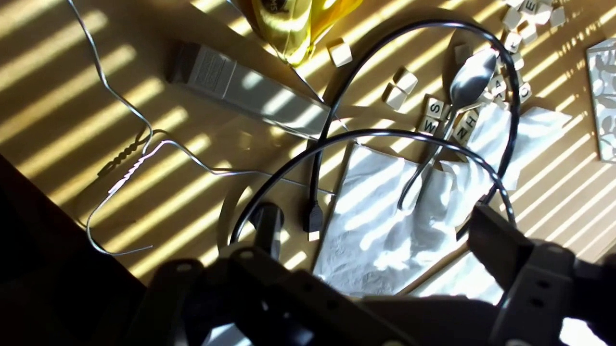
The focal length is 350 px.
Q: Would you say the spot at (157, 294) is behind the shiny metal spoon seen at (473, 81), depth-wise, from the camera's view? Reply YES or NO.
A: NO
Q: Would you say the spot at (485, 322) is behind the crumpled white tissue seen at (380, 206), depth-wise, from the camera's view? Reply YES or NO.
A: NO
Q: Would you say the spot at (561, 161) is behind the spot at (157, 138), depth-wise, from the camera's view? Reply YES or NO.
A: YES
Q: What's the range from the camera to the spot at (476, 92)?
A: 36.8 cm
